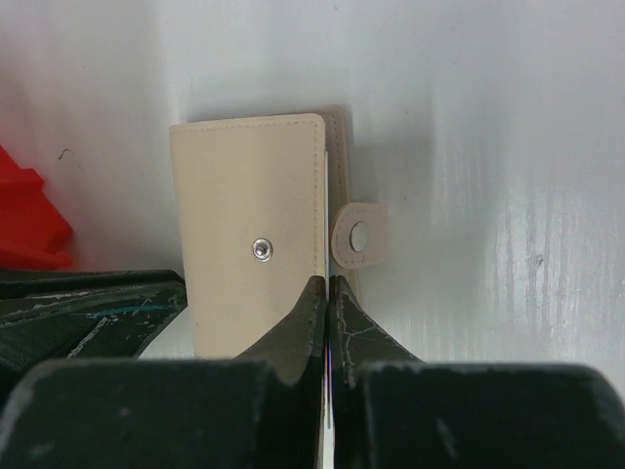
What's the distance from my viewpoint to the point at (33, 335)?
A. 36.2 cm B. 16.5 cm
B. 16.5 cm
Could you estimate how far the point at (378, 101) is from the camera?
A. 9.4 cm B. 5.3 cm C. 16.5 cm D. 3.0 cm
C. 16.5 cm
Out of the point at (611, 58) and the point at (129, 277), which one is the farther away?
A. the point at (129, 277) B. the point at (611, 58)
A. the point at (129, 277)
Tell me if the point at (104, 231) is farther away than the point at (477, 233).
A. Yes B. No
A. Yes
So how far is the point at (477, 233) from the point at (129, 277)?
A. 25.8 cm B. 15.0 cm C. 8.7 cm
B. 15.0 cm
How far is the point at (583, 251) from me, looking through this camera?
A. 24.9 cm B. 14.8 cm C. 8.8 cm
B. 14.8 cm
